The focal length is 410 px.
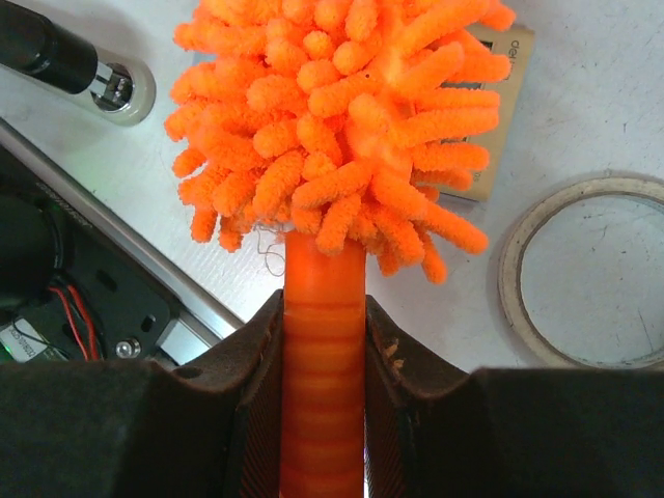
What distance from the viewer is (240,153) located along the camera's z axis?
0.10 m

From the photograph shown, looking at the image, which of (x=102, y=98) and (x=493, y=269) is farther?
(x=102, y=98)

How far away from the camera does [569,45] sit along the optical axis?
187 mm

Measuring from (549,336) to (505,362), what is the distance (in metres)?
0.02

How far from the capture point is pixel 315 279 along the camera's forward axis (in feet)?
0.36

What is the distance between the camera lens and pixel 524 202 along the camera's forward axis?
193mm

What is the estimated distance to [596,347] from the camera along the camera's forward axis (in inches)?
7.44

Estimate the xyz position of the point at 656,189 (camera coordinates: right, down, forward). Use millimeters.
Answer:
(140, -28, 176)

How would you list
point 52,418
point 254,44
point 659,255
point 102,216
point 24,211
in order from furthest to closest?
point 102,216 → point 24,211 → point 659,255 → point 254,44 → point 52,418

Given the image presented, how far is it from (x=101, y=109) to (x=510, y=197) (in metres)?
0.22

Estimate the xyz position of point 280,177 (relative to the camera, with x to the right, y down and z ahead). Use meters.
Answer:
(-0.012, -0.018, 0.096)

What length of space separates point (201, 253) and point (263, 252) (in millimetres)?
37

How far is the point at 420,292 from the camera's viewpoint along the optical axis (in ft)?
0.67

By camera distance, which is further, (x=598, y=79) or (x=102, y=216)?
(x=102, y=216)

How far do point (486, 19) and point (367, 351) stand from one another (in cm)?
9.5

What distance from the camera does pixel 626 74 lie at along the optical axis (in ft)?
0.60

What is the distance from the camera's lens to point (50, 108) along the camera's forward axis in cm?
24.9

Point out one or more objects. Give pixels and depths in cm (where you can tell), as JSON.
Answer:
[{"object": "fluff", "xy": [332, 125], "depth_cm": 9.8}, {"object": "tape ring", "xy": [591, 275]}]
